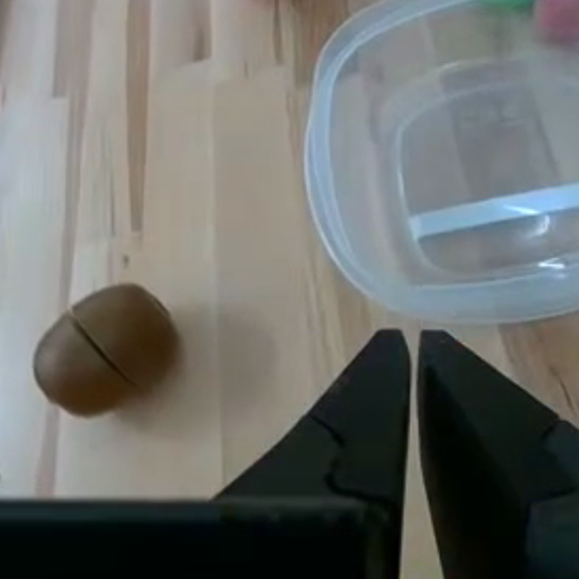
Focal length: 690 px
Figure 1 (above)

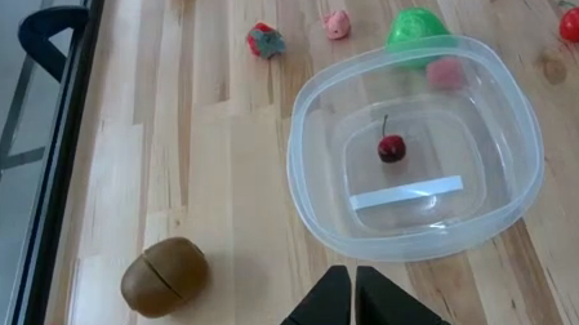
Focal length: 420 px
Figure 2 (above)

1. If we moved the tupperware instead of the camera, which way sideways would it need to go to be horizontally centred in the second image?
left
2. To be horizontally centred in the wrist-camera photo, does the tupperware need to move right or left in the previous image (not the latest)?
left
